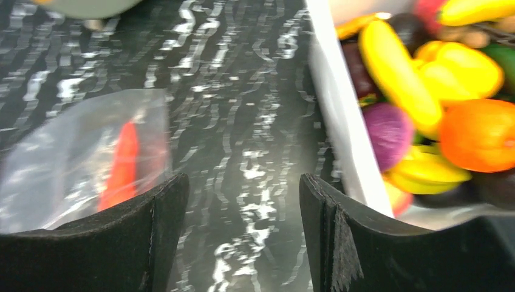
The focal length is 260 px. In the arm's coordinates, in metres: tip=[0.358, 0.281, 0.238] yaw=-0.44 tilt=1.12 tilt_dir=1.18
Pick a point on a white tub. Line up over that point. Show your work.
White tub: pixel (422, 217)
Going straight down, the gripper lands at: (261, 198)
Error right in the picture ≈ 0.200 m
Error up in the picture ≈ -0.026 m
Picture right, in the arm's axes = (cos(yaw), sin(yaw)) = (cos(-0.44), sin(-0.44)) = (0.905, -0.426)
Picture up, in the arm's axes = (-sin(yaw), cos(yaw)) = (0.426, 0.905)
Move = error right × picture right + error up × picture up = 0.200 × (0.905, -0.426) + (-0.026) × (0.426, 0.905) = (0.170, -0.109) m
Target = tip + move = (0.358, 0.281) + (0.170, -0.109) = (0.528, 0.172) m
Distance to move = √(0.170² + (-0.109)²) = 0.202 m
Lined up before moving (within 0.02 m)? 0.202 ≥ 0.02, so no
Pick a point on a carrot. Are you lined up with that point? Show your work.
Carrot: pixel (120, 188)
Going straight down, the gripper lands at: (261, 198)
Error right in the picture ≈ -0.200 m
Error up in the picture ≈ 0.015 m
Picture right, in the arm's axes = (cos(yaw), sin(yaw)) = (cos(-0.44), sin(-0.44)) = (0.905, -0.426)
Picture up, in the arm's axes = (-sin(yaw), cos(yaw)) = (0.426, 0.905)
Move = error right × picture right + error up × picture up = -0.200 × (0.905, -0.426) + 0.015 × (0.426, 0.905) = (-0.175, 0.099) m
Target = tip + move = (0.358, 0.281) + (-0.175, 0.099) = (0.183, 0.380) m
Distance to move = √((-0.175)² + 0.099²) = 0.201 m
Lined up (within 0.02 m)? 0.201 ≥ 0.02, so no
